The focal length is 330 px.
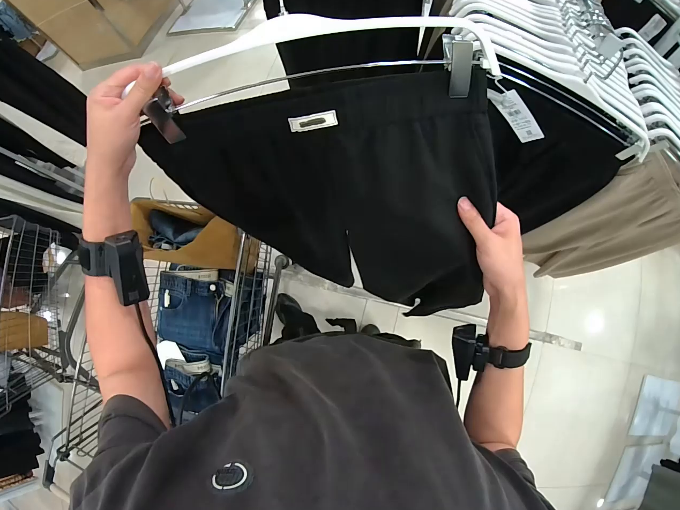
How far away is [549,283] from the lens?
152.6 cm

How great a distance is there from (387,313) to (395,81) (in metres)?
1.321

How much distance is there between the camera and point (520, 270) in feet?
1.077

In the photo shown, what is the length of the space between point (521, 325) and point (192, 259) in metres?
0.642

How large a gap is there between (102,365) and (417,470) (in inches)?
12.43

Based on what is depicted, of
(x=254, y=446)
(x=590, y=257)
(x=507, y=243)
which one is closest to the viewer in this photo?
(x=254, y=446)

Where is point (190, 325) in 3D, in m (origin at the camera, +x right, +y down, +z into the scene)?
(-0.424, 0.194, 0.847)

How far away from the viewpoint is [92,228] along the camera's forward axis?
249 mm

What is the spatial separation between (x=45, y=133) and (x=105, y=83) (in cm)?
145.9

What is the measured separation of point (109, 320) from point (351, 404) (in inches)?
9.97

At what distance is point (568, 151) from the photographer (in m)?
0.490

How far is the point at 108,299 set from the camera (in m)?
0.266

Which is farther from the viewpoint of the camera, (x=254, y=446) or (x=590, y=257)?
(x=590, y=257)

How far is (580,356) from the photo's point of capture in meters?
1.506

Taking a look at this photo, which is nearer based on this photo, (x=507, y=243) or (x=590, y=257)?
(x=507, y=243)

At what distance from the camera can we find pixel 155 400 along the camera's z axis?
10.91 inches

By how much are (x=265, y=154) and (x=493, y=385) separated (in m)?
0.378

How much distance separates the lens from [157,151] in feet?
0.944

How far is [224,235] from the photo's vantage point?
2.334 feet

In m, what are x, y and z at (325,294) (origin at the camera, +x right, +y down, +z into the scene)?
(-0.065, 0.177, 1.450)

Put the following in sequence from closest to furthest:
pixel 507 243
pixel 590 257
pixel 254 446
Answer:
pixel 254 446, pixel 507 243, pixel 590 257

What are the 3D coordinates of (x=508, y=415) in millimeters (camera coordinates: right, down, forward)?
(221, 196, 342)
